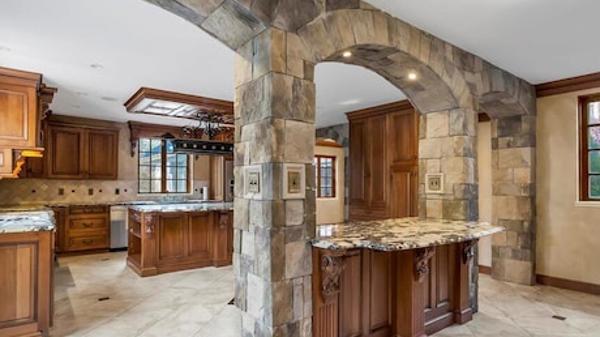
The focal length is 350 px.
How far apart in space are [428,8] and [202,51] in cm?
200

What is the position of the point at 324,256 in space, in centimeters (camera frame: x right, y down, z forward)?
(15, 53, 208)

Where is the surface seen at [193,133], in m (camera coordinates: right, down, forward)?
(-2.21, -0.72, 7.47)

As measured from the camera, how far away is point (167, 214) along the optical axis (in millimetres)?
4886

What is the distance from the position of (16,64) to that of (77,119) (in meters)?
3.05

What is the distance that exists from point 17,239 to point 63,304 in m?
1.32

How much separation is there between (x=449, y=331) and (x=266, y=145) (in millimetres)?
2333

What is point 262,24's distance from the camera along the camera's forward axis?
199 centimetres

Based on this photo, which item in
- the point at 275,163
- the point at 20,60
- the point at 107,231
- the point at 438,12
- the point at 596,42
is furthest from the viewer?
the point at 107,231

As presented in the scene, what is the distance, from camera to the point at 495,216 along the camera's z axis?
15.1 ft

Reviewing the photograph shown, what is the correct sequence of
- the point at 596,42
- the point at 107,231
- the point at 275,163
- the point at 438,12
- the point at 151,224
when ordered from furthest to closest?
the point at 107,231, the point at 151,224, the point at 596,42, the point at 438,12, the point at 275,163

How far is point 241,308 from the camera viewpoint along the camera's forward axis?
7.04 ft

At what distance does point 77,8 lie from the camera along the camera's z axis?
8.37 feet

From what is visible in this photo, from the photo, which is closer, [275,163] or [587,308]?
[275,163]

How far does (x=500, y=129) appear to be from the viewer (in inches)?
180

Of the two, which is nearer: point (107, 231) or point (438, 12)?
point (438, 12)

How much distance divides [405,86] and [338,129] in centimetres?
409

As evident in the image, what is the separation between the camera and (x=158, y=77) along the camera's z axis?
4168 mm

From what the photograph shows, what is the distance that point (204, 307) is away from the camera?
11.7 feet

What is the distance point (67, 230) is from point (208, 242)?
8.88ft

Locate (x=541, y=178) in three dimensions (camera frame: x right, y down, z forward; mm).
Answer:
(3070, 126, 4341)

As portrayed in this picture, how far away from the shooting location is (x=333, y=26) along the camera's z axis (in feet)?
7.44

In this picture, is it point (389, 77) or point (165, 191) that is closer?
point (389, 77)
